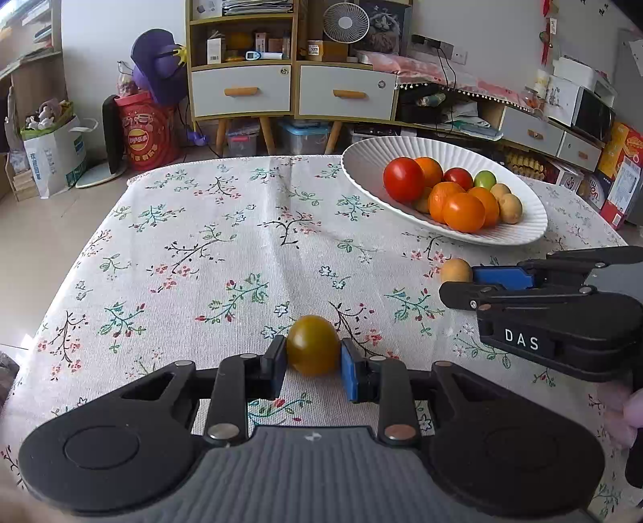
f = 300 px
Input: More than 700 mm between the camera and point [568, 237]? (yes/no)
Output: no
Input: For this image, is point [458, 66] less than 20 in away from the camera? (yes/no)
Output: no
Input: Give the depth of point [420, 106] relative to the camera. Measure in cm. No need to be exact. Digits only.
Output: 97
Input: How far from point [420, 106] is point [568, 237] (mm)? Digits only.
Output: 915
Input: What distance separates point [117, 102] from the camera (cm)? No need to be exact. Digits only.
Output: 84
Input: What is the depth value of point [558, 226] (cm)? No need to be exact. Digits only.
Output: 30
